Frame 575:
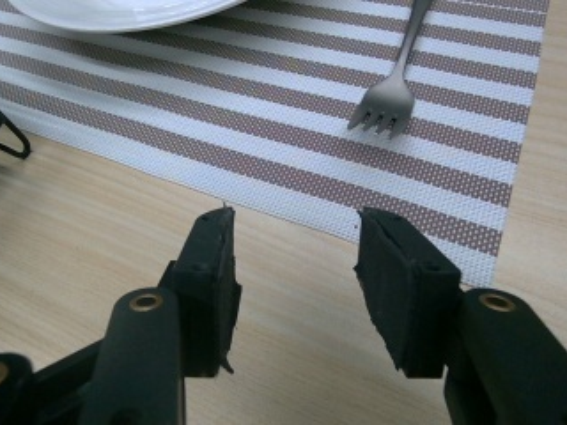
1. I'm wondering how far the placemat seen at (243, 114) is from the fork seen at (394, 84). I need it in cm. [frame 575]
Approximately 7.5 cm.
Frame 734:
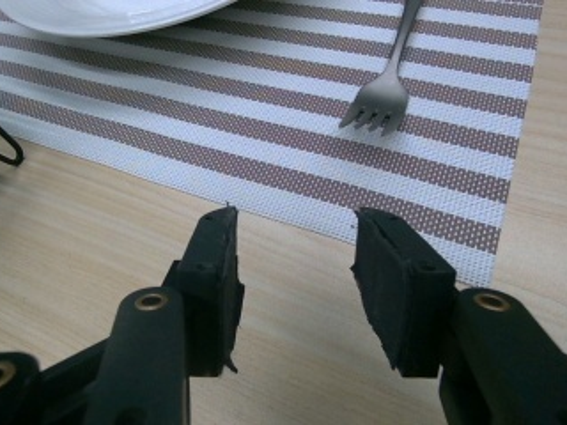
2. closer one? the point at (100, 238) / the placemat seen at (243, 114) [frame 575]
The point at (100, 238).
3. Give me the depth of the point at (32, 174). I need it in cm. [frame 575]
Approximately 18.7 cm.
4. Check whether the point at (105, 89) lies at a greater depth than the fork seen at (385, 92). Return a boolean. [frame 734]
True
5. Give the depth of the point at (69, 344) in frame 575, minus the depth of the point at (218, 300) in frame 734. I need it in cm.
7.4 cm.
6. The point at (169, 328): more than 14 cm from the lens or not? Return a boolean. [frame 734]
False
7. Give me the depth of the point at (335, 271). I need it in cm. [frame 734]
Approximately 14.7 cm.
